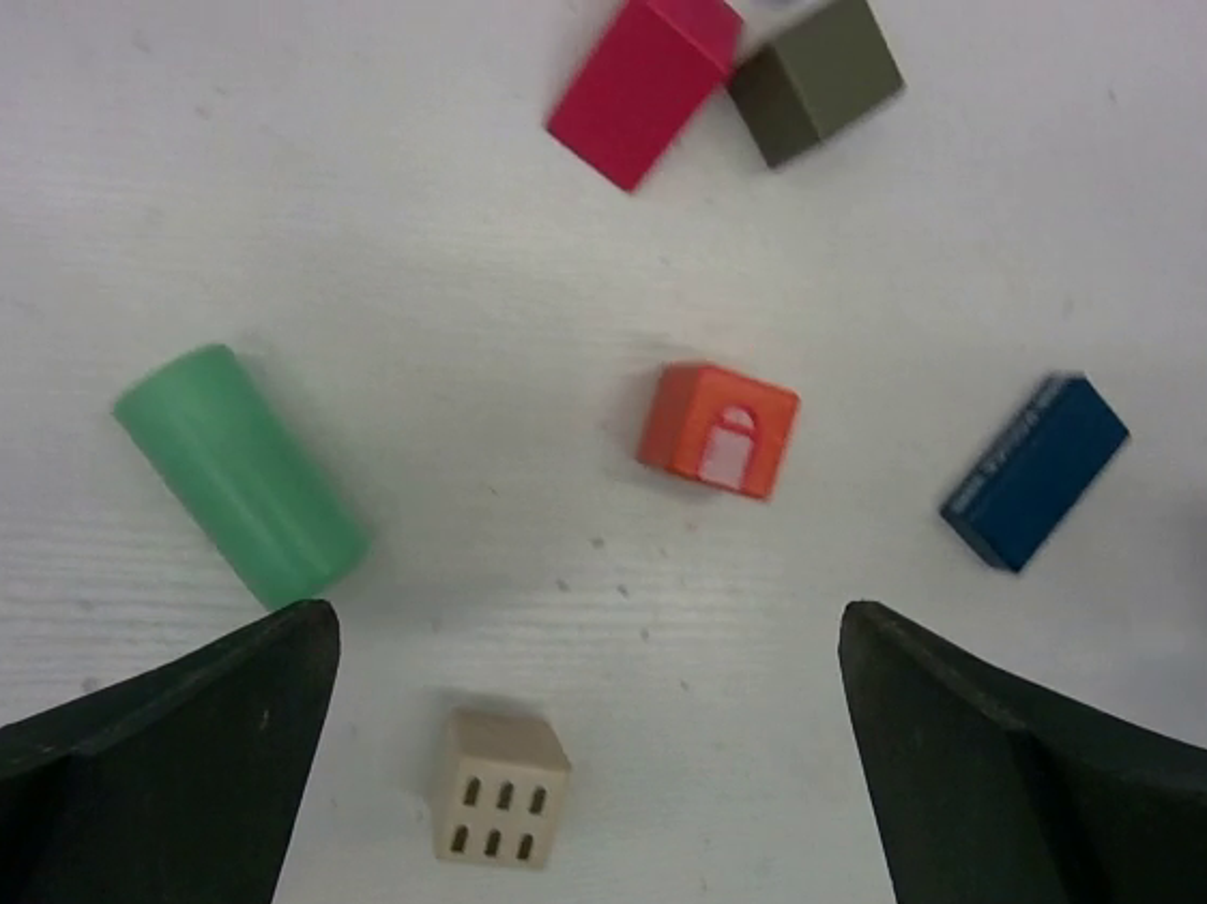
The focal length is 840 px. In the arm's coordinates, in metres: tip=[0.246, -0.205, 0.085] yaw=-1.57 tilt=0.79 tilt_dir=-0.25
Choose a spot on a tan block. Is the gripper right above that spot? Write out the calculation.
Tan block: pixel (501, 789)
Going straight down, the gripper lands at: (513, 584)
Offset right in the picture ≈ -0.007 m
Offset up in the picture ≈ -0.048 m
Picture right, in the arm's axes = (cos(yaw), sin(yaw)) = (cos(-1.57), sin(-1.57)) = (0.001, -1.000)
Picture up, in the arm's axes = (-sin(yaw), cos(yaw)) = (1.000, 0.001)
Move = offset right × picture right + offset up × picture up = -0.007 × (0.001, -1.000) + (-0.048) × (1.000, 0.001) = (-0.048, 0.007) m
New position = tip + move = (0.246, -0.205) + (-0.048, 0.007) = (0.198, -0.198) m
Distance to move = √((-0.048)² + 0.007²) = 0.049 m
Lined up (within 0.02 m)? 0.049 ≥ 0.02, so no
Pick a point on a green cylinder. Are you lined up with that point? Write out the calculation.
Green cylinder: pixel (241, 473)
Going straight down, the gripper lands at: (513, 584)
Offset right in the picture ≈ -0.064 m
Offset up in the picture ≈ 0.031 m
Picture right, in the arm's axes = (cos(yaw), sin(yaw)) = (cos(-1.57), sin(-1.57)) = (0.001, -1.000)
Picture up, in the arm's axes = (-sin(yaw), cos(yaw)) = (1.000, 0.001)
Move = offset right × picture right + offset up × picture up = -0.064 × (0.001, -1.000) + 0.031 × (1.000, 0.001) = (0.031, 0.064) m
New position = tip + move = (0.246, -0.205) + (0.031, 0.064) = (0.277, -0.141) m
Distance to move = √(0.031² + 0.064²) = 0.071 m
Lined up (within 0.02 m)? 0.071 ≥ 0.02, so no
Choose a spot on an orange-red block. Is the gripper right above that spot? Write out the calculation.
Orange-red block: pixel (720, 428)
Going straight down, the gripper lands at: (513, 584)
Offset right in the picture ≈ 0.048 m
Offset up in the picture ≈ 0.043 m
Picture right, in the arm's axes = (cos(yaw), sin(yaw)) = (cos(-1.57), sin(-1.57)) = (0.001, -1.000)
Picture up, in the arm's axes = (-sin(yaw), cos(yaw)) = (1.000, 0.001)
Move = offset right × picture right + offset up × picture up = 0.048 × (0.001, -1.000) + 0.043 × (1.000, 0.001) = (0.043, -0.048) m
New position = tip + move = (0.246, -0.205) + (0.043, -0.048) = (0.289, -0.253) m
Distance to move = √(0.043² + (-0.048)²) = 0.064 m
Lined up (within 0.02 m)? 0.064 ≥ 0.02, so no
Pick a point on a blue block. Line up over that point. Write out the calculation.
Blue block: pixel (1034, 471)
Going straight down, the gripper lands at: (513, 584)
Offset right in the picture ≈ 0.159 m
Offset up in the picture ≈ 0.032 m
Picture right, in the arm's axes = (cos(yaw), sin(yaw)) = (cos(-1.57), sin(-1.57)) = (0.001, -1.000)
Picture up, in the arm's axes = (-sin(yaw), cos(yaw)) = (1.000, 0.001)
Move = offset right × picture right + offset up × picture up = 0.159 × (0.001, -1.000) + 0.032 × (1.000, 0.001) = (0.032, -0.159) m
New position = tip + move = (0.246, -0.205) + (0.032, -0.159) = (0.278, -0.364) m
Distance to move = √(0.032² + (-0.159)²) = 0.162 m
Lined up to begin with (within 0.02 m)? 0.162 ≥ 0.02, so no
